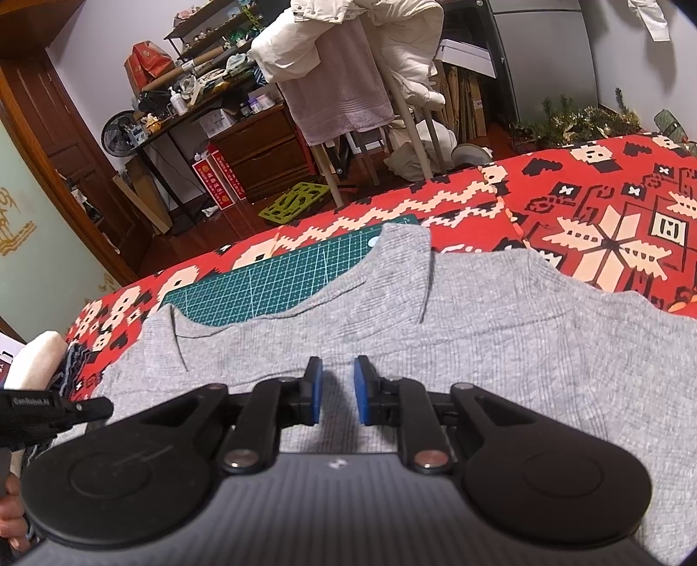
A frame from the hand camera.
[INFO] farther target (the point at column 520, row 218, the point at column 106, row 123): The point at column 106, row 123
[INFO] the point at column 438, row 363 ↔ the point at column 106, row 123 distance: 266 cm
[INFO] distance the point at column 558, row 216 to the point at column 393, row 241: 13 cm
[INFO] line length the point at column 268, row 298 to the point at column 520, row 218: 21 cm
[INFO] the point at column 268, row 298 depth estimate: 27 cm
